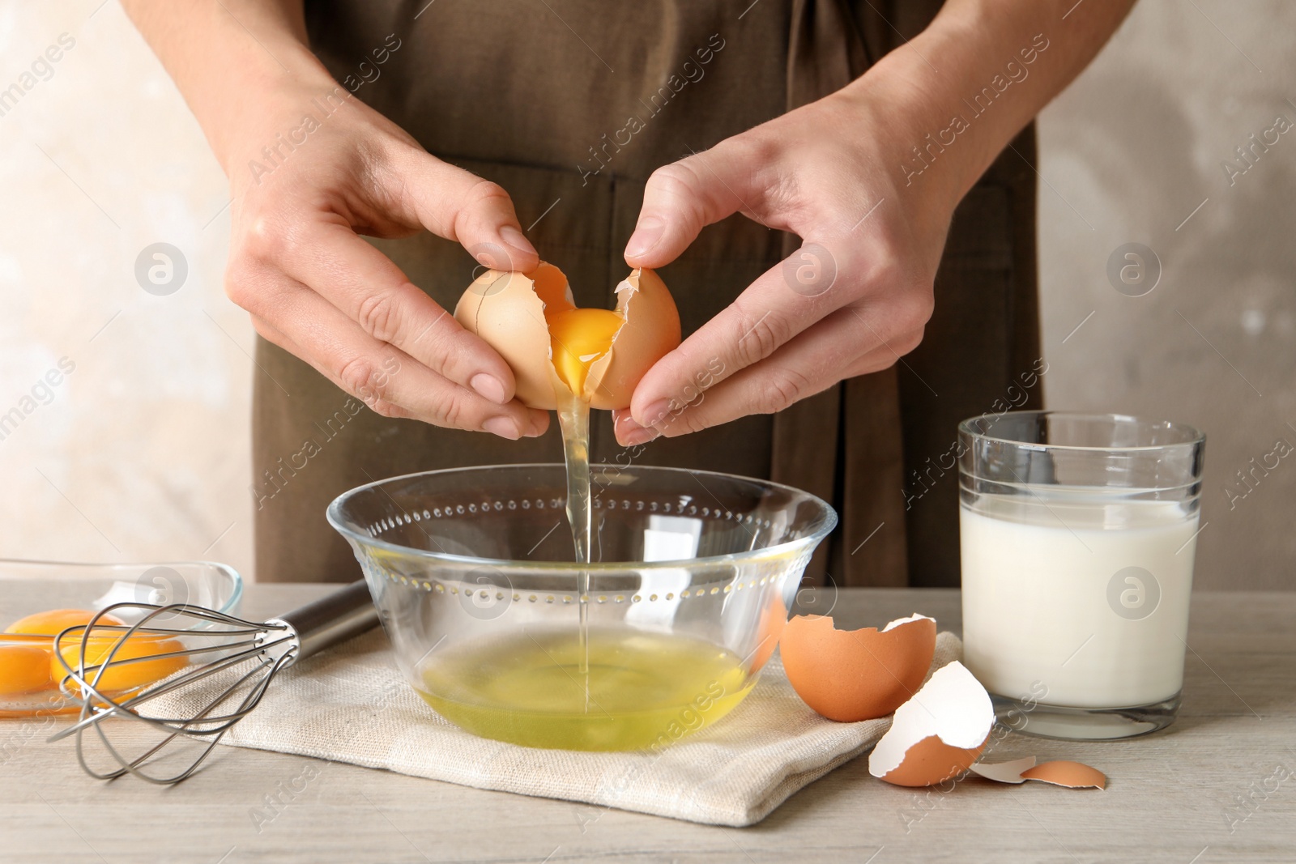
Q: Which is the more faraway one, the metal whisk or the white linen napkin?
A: the metal whisk
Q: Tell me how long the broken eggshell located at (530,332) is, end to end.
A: 75 mm
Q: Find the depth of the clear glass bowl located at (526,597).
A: 504 mm
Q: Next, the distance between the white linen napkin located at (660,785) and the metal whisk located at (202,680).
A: 172 mm
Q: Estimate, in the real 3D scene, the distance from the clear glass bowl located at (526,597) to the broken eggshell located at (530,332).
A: 89 mm
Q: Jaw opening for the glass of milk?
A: 74 mm
